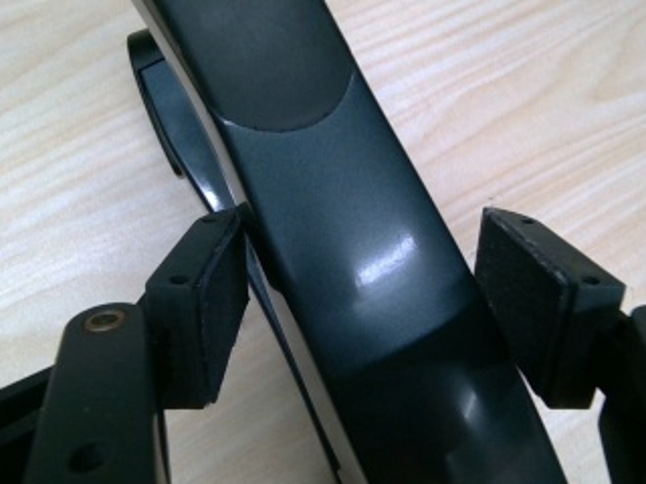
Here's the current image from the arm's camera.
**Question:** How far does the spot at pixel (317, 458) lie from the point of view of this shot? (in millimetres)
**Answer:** The spot at pixel (317, 458) sits about 147 mm away.

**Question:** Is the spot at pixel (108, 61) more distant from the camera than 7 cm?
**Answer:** yes

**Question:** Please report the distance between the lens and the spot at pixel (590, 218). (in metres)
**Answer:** 0.180 m or so.

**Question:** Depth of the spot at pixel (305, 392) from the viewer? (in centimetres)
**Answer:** I'd estimate 15.1 cm.

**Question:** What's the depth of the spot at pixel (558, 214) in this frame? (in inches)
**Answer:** Looks like 7.1 in.

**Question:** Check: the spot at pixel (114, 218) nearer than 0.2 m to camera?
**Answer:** yes

